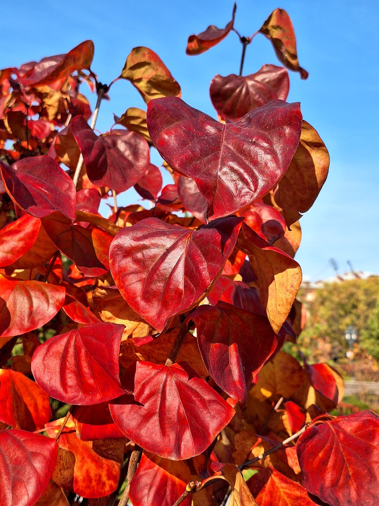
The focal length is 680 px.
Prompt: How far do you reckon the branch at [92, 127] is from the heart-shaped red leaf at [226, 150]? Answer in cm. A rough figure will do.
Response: 22 cm

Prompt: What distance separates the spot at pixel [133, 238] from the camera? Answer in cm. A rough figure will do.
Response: 41 cm

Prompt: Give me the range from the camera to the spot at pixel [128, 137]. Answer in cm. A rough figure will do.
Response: 56 cm

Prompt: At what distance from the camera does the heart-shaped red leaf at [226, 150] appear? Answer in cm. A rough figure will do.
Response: 39 cm

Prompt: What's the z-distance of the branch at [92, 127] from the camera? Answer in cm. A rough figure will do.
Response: 58 cm

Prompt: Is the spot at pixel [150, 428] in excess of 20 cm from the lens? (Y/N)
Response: Y

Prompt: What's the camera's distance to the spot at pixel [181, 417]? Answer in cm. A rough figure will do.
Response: 42 cm

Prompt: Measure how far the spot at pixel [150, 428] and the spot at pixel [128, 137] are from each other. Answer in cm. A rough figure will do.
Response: 25 cm

